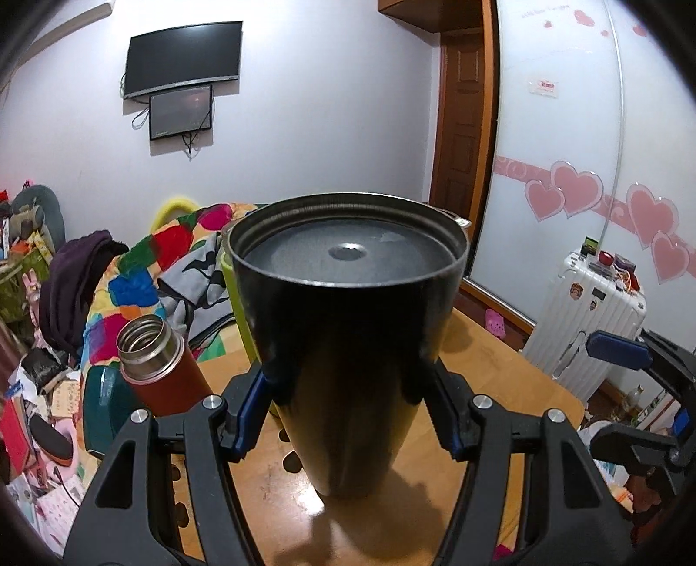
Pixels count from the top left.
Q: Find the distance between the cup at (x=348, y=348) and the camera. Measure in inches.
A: around 2.2 inches
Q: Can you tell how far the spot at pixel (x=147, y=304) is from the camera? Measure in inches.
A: around 21.8 inches
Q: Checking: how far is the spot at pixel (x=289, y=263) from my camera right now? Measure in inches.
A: around 3.1 inches
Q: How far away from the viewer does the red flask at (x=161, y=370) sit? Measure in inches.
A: around 5.5 inches
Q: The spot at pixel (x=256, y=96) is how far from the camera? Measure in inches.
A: around 52.7 inches
